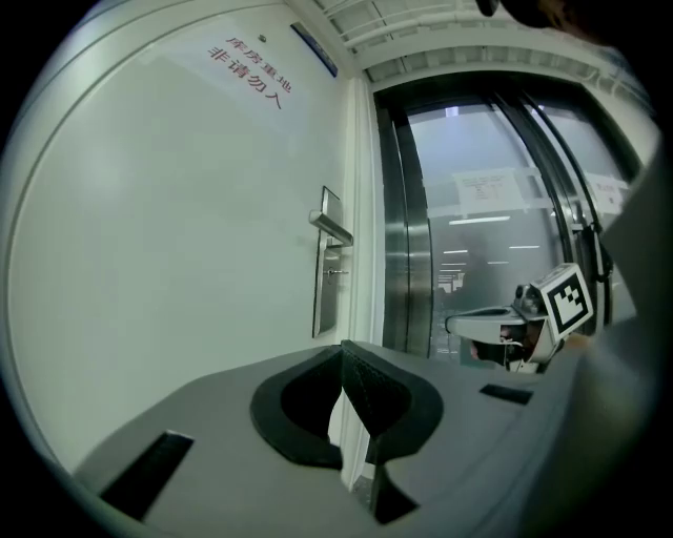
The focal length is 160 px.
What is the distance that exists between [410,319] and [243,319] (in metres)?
0.674

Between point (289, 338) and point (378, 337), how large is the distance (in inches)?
13.78

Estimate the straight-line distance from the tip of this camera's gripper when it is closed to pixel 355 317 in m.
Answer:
0.281

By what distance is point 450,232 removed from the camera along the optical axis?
24.55 inches

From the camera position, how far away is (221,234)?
0.166 metres

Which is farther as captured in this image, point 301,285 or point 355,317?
point 355,317

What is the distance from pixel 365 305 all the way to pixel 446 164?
0.848 meters

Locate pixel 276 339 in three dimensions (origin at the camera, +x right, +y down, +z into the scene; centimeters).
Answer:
(-9.7, 11.3, 22.6)

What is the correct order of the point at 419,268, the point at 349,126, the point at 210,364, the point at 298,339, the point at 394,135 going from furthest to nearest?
1. the point at 394,135
2. the point at 419,268
3. the point at 349,126
4. the point at 298,339
5. the point at 210,364

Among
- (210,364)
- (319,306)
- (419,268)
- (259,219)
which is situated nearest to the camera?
(210,364)

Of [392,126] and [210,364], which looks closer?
[210,364]

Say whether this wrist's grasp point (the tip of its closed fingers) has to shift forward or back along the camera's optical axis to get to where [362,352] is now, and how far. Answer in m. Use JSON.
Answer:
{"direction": "back", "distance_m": 0.020}

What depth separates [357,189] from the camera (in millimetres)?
422

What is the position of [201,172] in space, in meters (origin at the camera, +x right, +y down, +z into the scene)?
(-0.163, -0.114, 0.137)

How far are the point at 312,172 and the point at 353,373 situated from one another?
36.1 cm

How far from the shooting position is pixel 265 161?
215mm

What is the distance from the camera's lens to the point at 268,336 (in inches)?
8.46

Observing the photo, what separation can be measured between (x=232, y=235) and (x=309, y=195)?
7.19 inches

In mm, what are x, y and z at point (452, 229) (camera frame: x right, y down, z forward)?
(522, -174, 620)

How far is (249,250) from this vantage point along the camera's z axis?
7.85 inches

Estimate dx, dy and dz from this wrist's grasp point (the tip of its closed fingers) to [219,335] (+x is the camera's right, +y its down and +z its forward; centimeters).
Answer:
(-15.0, 2.9, 4.6)

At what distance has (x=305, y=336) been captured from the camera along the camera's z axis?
0.279 metres

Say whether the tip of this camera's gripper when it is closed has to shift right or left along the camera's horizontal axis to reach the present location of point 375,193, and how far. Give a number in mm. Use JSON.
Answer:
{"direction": "right", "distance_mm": 117}

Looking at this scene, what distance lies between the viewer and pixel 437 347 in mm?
584

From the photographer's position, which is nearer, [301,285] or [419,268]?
[301,285]

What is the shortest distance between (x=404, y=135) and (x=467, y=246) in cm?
79.4

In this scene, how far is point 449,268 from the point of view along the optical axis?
0.612 meters
